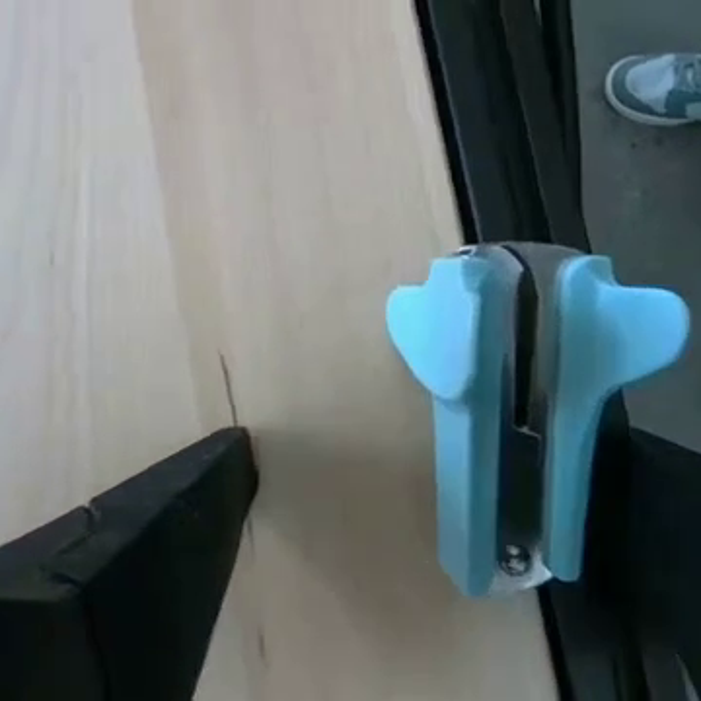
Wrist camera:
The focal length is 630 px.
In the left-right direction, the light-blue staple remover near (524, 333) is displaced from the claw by 1.1 centimeters to the right.
